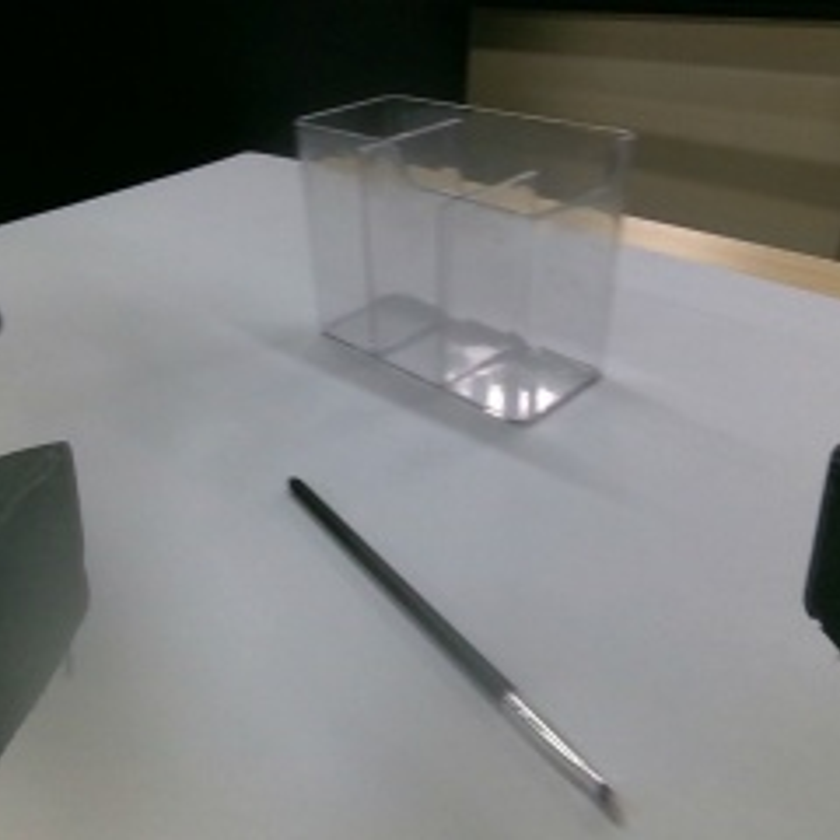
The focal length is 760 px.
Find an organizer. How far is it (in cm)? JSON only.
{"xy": [470, 253], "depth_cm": 27.3}
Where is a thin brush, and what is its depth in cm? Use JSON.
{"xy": [442, 638], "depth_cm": 21.1}
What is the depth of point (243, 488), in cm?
27.5
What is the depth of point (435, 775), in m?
0.180
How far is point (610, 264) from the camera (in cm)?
29.0
